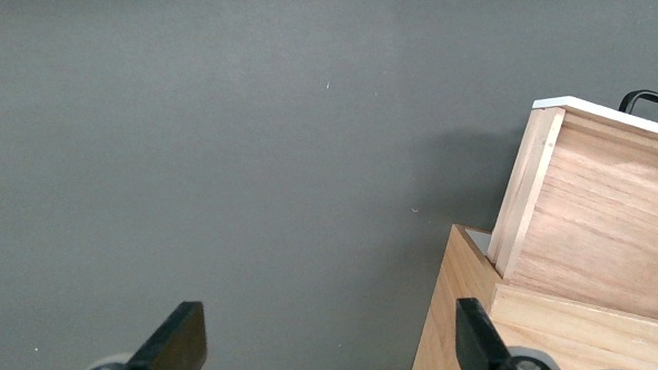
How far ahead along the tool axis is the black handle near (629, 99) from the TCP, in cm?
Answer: 26.6
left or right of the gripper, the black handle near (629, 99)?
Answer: right
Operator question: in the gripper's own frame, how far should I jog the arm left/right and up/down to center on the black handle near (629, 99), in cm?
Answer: 27.4 to the right, 10.4 up
